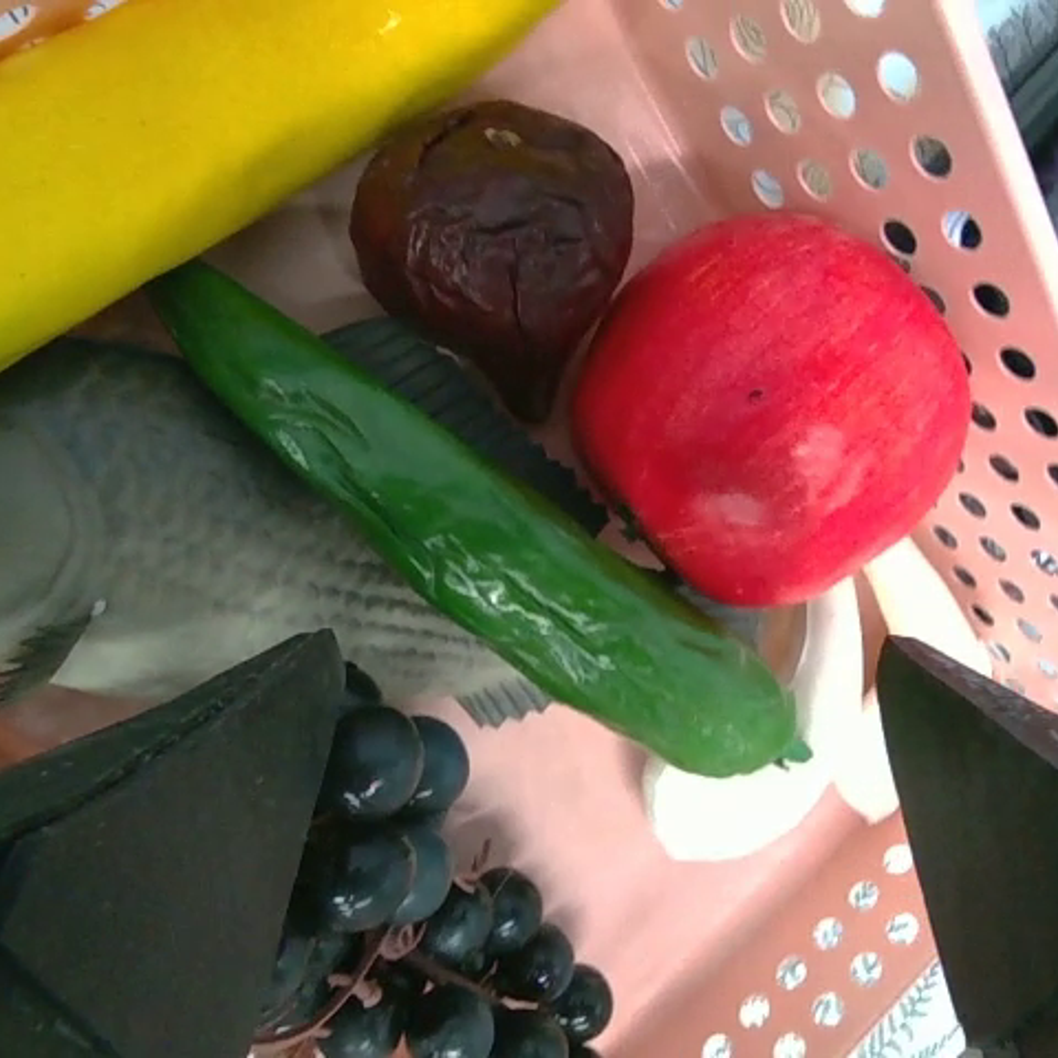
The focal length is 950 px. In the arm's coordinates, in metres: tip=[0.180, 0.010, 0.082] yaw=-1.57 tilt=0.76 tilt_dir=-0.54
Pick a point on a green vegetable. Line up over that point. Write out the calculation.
Green vegetable: at (576, 616)
Going straight down, the gripper lands at: (559, 623)
Error right in the image ≈ 0.003 m
Error up in the image ≈ 0.001 m
Image right, in the arm's axes = (cos(yaw), sin(yaw)) = (cos(-1.57), sin(-1.57)) = (0.001, -1.000)
Image up, in the arm's axes = (-sin(yaw), cos(yaw)) = (1.000, 0.001)
Move = error right * image right + error up * image up = 0.003 * (0.001, -1.000) + 0.001 * (1.000, 0.001) = (0.001, -0.003) m
New position = tip + move = (0.180, 0.010) + (0.001, -0.003) = (0.181, 0.007) m
Length of the move = sqrt(0.001^2 + (-0.003)^2) = 0.003 m
Lined up before moving (within 0.02 m)? 0.003 < 0.02, so yes
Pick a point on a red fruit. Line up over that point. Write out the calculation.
Red fruit: at (772, 397)
Going straight down, the gripper lands at: (559, 623)
Error right in the image ≈ 0.037 m
Error up in the image ≈ 0.038 m
Image right, in the arm's axes = (cos(yaw), sin(yaw)) = (cos(-1.57), sin(-1.57)) = (0.001, -1.000)
Image up, in the arm's axes = (-sin(yaw), cos(yaw)) = (1.000, 0.001)
Move = error right * image right + error up * image up = 0.037 * (0.001, -1.000) + 0.038 * (1.000, 0.001) = (0.038, -0.037) m
New position = tip + move = (0.180, 0.010) + (0.038, -0.037) = (0.218, -0.027) m
Length of the move = sqrt(0.038^2 + (-0.037)^2) = 0.053 m
Lined up before moving (within 0.02 m)? 0.053 >= 0.02, so no
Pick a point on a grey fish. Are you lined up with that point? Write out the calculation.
Grey fish: at (65, 534)
Going straight down, the gripper lands at: (559, 623)
Error right in the image ≈ -0.074 m
Error up in the image ≈ 0.020 m
Image right, in the arm's axes = (cos(yaw), sin(yaw)) = (cos(-1.57), sin(-1.57)) = (0.001, -1.000)
Image up, in the arm's axes = (-sin(yaw), cos(yaw)) = (1.000, 0.001)
Move = error right * image right + error up * image up = -0.074 * (0.001, -1.000) + 0.020 * (1.000, 0.001) = (0.020, 0.074) m
New position = tip + move = (0.180, 0.010) + (0.020, 0.074) = (0.200, 0.084) m
Length of the move = sqrt(0.020^2 + 0.074^2) = 0.077 m
Lined up (within 0.02 m)? 0.077 >= 0.02, so no
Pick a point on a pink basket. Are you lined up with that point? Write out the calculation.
Pink basket: at (779, 104)
Going straight down, the gripper lands at: (559, 623)
Error right in the image ≈ 0.054 m
Error up in the image ≈ 0.091 m
Image right, in the arm's axes = (cos(yaw), sin(yaw)) = (cos(-1.57), sin(-1.57)) = (0.001, -1.000)
Image up, in the arm's axes = (-sin(yaw), cos(yaw)) = (1.000, 0.001)
Move = error right * image right + error up * image up = 0.054 * (0.001, -1.000) + 0.091 * (1.000, 0.001) = (0.091, -0.054) m
New position = tip + move = (0.180, 0.010) + (0.091, -0.054) = (0.271, -0.044) m
Length of the move = sqrt(0.091^2 + (-0.054)^2) = 0.106 m
Lined up (within 0.02 m)? 0.106 >= 0.02, so no
